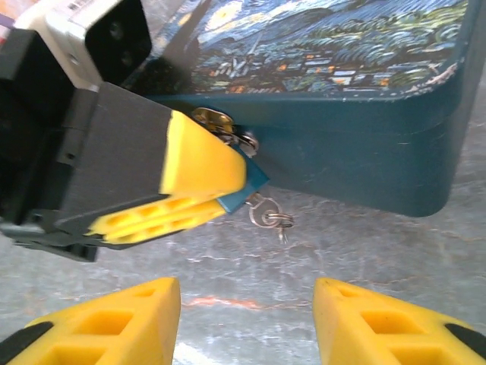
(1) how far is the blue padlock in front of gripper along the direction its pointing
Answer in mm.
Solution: 42 millimetres.
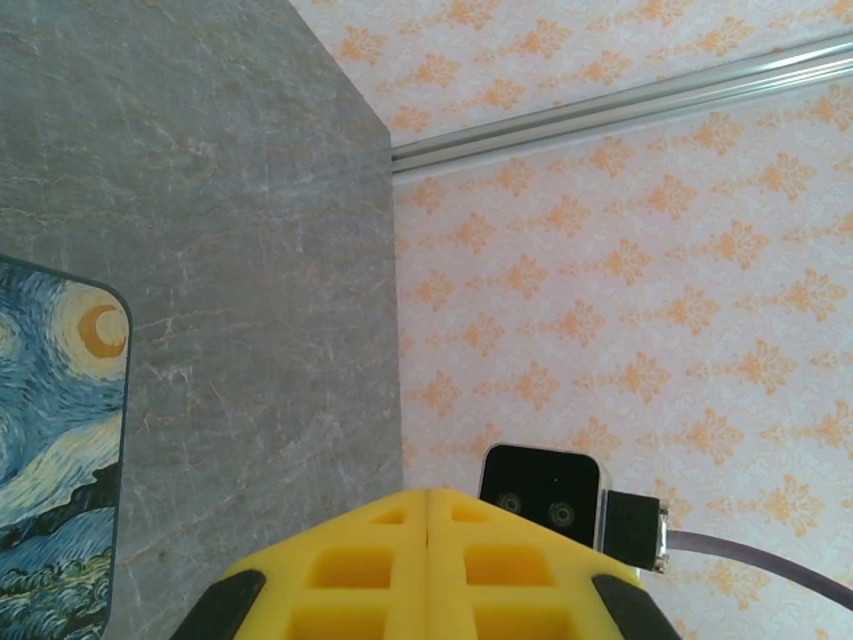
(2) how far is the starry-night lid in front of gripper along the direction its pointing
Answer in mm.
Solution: 85 millimetres.
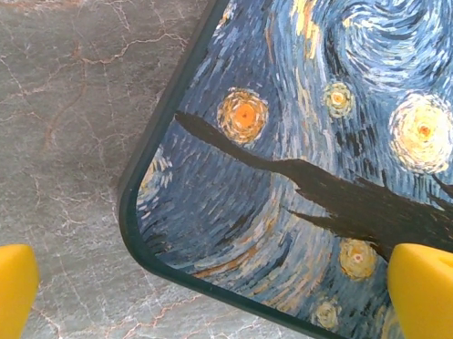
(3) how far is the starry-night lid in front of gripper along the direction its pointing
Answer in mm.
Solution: 12 millimetres.
